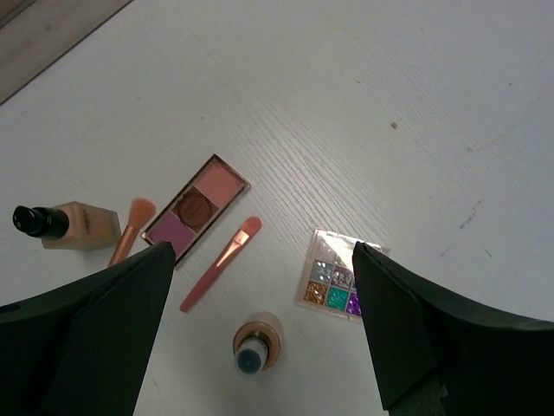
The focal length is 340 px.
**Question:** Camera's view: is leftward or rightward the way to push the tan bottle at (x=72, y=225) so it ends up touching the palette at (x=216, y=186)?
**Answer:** Rightward

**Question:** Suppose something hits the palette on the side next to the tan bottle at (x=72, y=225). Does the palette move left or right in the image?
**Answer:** Right

